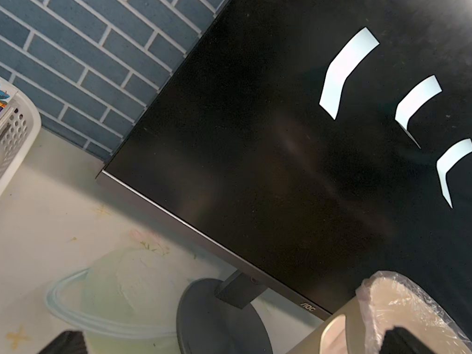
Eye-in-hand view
> Is the glossy monitor leftward or rightward of the gripper? Reply in plain English.
Pretty sure it's right.
> Determine the axial distance between the fingertips and the glossy monitor. A rough figure will do. Reply in plain English.
Close to 21 cm.
